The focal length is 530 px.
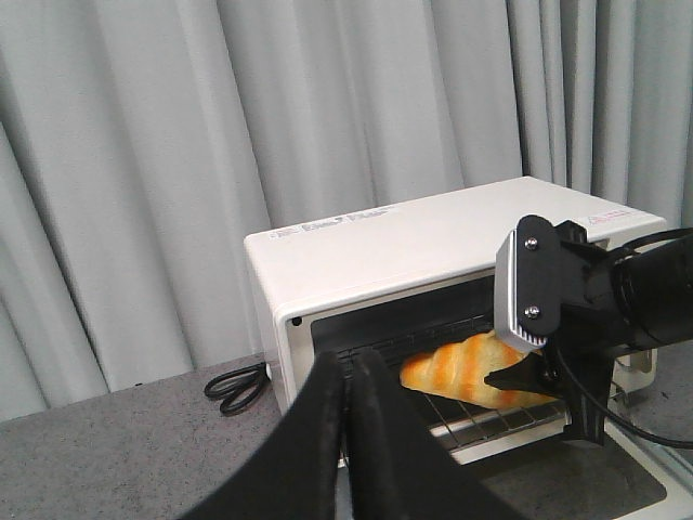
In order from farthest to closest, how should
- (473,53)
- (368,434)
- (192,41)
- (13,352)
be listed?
(473,53) → (13,352) → (192,41) → (368,434)

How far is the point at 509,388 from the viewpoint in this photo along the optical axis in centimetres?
39.5

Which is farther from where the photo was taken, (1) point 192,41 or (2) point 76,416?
(2) point 76,416

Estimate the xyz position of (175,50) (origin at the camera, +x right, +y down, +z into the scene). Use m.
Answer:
(-0.194, -0.213, 0.611)

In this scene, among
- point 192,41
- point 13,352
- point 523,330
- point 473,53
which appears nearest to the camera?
point 523,330

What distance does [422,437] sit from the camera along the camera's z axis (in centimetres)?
7.9

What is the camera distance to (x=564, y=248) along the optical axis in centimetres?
31.9

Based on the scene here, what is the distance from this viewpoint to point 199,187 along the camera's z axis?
2.178 feet

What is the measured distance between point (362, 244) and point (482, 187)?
0.204 m

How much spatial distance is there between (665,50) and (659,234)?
0.616 metres

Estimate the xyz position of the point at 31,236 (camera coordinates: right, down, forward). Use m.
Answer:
(-0.352, -0.002, 0.601)

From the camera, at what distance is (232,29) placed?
63.4 centimetres

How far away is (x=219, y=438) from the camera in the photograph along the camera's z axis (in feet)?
1.895

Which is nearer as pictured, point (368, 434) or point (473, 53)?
point (368, 434)

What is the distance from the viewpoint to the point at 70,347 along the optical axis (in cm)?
64.8

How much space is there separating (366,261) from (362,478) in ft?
1.245

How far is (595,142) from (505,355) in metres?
0.542

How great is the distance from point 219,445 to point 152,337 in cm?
18.5

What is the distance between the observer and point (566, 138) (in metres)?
0.826

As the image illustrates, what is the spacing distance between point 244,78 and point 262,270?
0.963ft

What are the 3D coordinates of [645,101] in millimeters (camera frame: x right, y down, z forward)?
(464, -213, 837)

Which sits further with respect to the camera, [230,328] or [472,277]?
[230,328]

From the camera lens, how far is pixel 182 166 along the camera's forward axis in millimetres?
657
